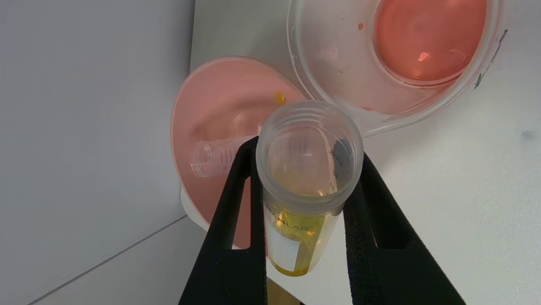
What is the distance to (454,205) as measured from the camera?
22.8cm

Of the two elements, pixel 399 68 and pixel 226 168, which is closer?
pixel 399 68

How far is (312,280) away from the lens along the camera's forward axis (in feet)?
1.080

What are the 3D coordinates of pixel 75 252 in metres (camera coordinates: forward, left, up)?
(0.319, 0.193, -0.099)

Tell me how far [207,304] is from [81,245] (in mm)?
316

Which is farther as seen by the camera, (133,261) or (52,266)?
(133,261)

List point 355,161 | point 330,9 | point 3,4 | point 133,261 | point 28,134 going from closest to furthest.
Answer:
point 355,161 → point 330,9 → point 3,4 → point 28,134 → point 133,261

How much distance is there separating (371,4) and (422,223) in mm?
163

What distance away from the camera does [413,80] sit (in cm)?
21.8

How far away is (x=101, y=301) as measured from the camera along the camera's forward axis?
1.230 feet

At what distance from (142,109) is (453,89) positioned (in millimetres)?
275

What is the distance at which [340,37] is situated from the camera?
181 millimetres

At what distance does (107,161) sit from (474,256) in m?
0.319

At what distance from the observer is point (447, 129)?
0.217 metres

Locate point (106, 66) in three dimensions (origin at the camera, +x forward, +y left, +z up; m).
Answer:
(0.269, 0.135, 0.070)

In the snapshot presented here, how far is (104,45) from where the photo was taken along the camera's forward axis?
0.260m

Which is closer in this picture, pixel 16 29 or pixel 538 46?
pixel 538 46

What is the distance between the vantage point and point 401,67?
0.724ft

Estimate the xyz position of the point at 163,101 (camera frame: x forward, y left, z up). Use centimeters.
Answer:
(33.3, 10.9, 5.2)

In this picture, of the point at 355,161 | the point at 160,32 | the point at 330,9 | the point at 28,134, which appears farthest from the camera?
the point at 160,32

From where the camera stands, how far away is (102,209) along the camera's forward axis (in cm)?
32.5

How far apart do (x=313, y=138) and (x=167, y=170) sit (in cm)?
30.1

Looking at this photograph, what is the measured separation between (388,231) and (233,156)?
20.0 centimetres
